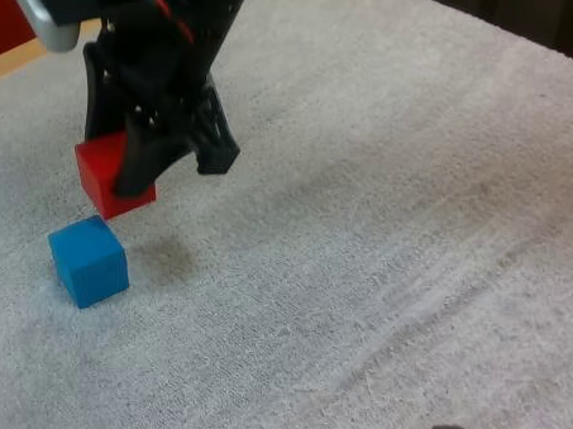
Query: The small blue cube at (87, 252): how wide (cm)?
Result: It's about 4.8 cm across.
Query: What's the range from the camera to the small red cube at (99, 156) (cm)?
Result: Depth: 46.6 cm.
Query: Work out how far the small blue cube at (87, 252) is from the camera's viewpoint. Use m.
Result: 0.485 m or so.
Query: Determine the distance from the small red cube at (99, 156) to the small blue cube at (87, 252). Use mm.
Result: Around 62 mm.
